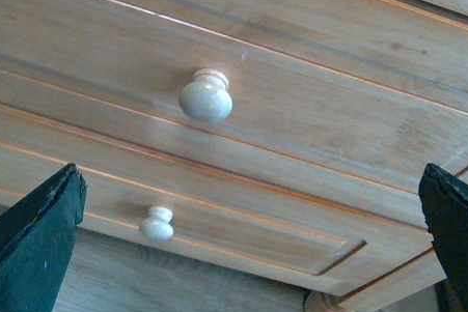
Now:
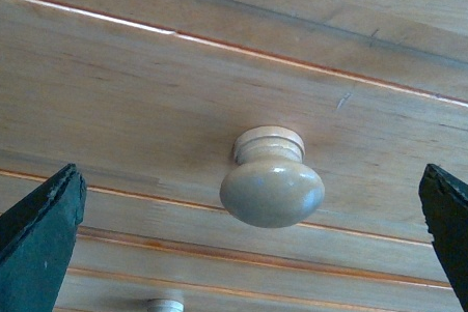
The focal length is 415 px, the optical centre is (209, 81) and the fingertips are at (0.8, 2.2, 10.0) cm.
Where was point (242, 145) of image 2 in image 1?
[194, 77]
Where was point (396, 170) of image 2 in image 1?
[284, 103]
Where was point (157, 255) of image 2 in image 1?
[153, 163]
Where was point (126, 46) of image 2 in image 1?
[135, 19]
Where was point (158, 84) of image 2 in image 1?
[150, 40]
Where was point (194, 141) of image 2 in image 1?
[170, 75]
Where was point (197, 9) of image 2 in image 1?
[168, 3]
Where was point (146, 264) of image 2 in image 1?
[146, 171]
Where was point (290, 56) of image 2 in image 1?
[212, 29]
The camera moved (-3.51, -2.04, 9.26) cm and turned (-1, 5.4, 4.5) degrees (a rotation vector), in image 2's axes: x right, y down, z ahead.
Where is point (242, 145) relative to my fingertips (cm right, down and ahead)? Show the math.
Match in image 1: (194, 77)
Lens distortion: small
Without the rotation = (194, 77) rotated by (1, -5.4, -4.5) degrees = (154, 72)
Parallax in x = 154 - 242 = -88 px
Pixels from centre = 154 - 209 = -55 px
Depth = (focal length · move right - pixels from centre · move ahead) / parallax = (415 · (-3.51) - (-55) · 9.26) / (-88) = (-1456.65 - (-509.3)) / (-88) = -947.35 / (-88) = 10.8 cm
Right of the camera = (x - centre x) · depth / focal length = (242 - 209) · 10.8 / 415 = 0.9 cm
Down from the camera = (y - centre y) · depth / focal length = (145 - 81) · 10.8 / 415 = 1.7 cm
Offset = (right, down, depth) - fingertips = (0.9, 1.7, 10.8) - (0.8, 2.2, 10.0) = (0.1, -0.5, 0.8) cm
Between the fingers? maybe
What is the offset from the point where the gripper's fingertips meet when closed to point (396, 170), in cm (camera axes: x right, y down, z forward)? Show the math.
Match in image 1: (284, 103)
Lens distortion: small
Without the rotation = (284, 103) rotated by (1, -5.4, -4.5) degrees = (245, 91)
Parallax in x = 245 - 396 = -151 px
Pixels from centre = 245 - 209 = 36 px
Depth = (focal length · move right - pixels from centre · move ahead) / parallax = (415 · (-3.51) - 36 · 9.26) / (-151) = (-1456.65 - 333.36) / (-151) = -1790.01 / (-151) = 11.9 cm
Right of the camera = (x - centre x) · depth / focal length = (396 - 209) · 11.9 / 415 = 5.4 cm
Down from the camera = (y - centre y) · depth / focal length = (170 - 81) · 11.9 / 415 = 2.6 cm
Offset = (right, down, depth) - fingertips = (5.4, 2.6, 11.9) - (0.8, 2.2, 10.0) = (4.6, 0.4, 1.9) cm
Between the fingers? maybe
